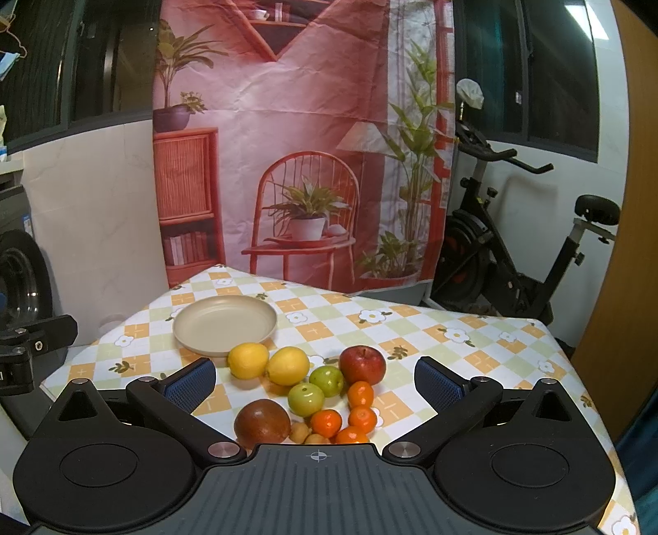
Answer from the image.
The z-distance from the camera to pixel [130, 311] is 125.0 cm.
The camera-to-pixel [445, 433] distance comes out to 6.2 cm.
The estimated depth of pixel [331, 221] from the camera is 116.3 cm.
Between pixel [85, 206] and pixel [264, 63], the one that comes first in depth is pixel [264, 63].
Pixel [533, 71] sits 106.2 cm from the camera.
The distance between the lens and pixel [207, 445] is 5.8 cm.
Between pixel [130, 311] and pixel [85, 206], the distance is 52.8 cm.
